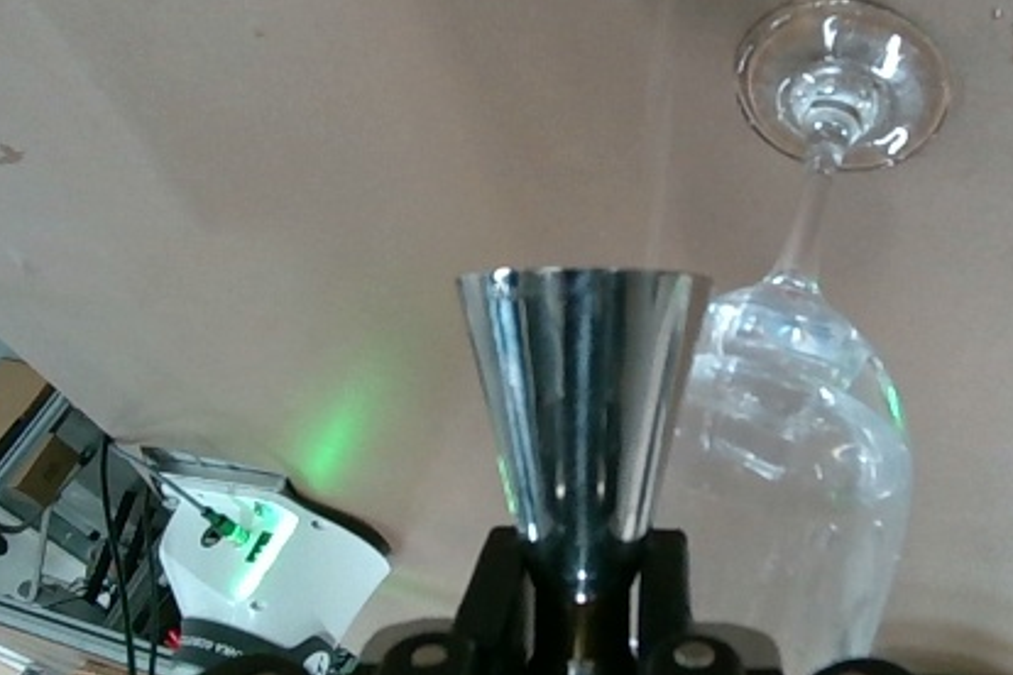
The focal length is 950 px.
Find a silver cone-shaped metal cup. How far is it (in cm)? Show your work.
Location: (578, 348)
Endpoints: (584, 270), (584, 602)
Size in the image = 602 - 270 = 332 px
Actual size ≈ 5.0 cm
Depth = focal length · actual size / size in the image = 950 · 5.0 / 332 = 14.3 cm
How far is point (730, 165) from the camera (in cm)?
35.1
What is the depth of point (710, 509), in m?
0.219
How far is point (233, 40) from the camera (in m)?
0.377
